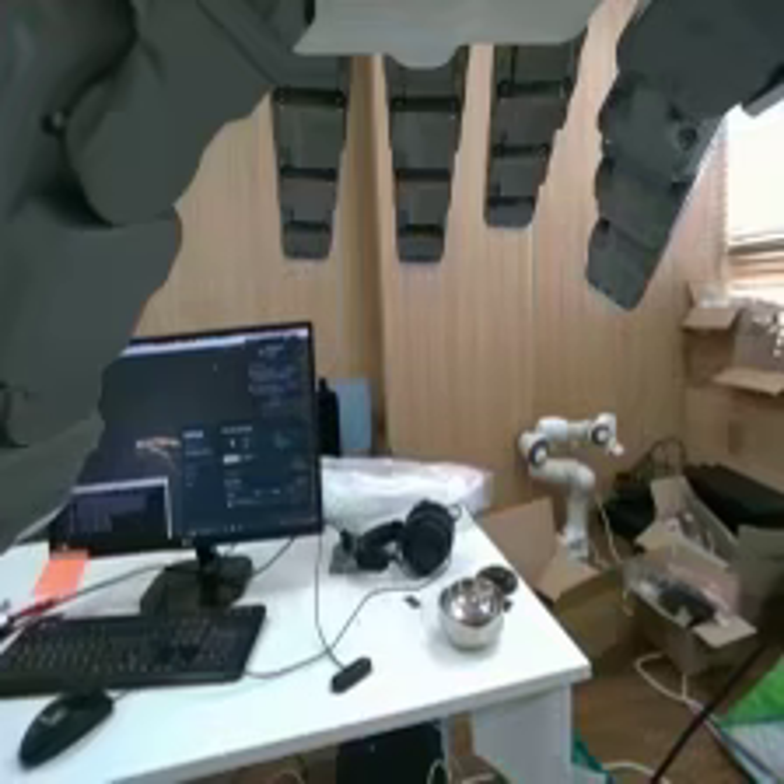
**Question:** in camera coordinates (x right, y down, z forward), what is the position of the mouse? use centimeters.
**Answer:** (-45.2, 34.1, 64.7)

**Question:** How many centimeters is the monitor from the camera along each axis? The axes are x right, y down, z forward; give signed x, y, z.
**Answer:** (-37.6, 7.9, 95.2)

